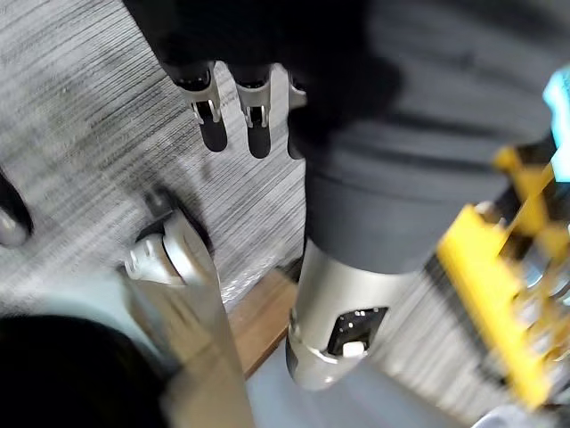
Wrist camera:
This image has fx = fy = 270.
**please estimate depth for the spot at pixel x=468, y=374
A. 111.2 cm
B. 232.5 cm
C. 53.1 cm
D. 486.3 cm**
A

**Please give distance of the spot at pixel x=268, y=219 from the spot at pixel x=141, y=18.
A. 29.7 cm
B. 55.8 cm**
B

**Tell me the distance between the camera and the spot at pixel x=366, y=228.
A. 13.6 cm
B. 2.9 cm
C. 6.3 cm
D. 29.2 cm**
C

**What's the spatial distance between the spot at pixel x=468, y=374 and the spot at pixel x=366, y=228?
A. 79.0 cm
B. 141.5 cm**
B

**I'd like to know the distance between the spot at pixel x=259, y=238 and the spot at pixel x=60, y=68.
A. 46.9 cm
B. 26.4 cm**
A

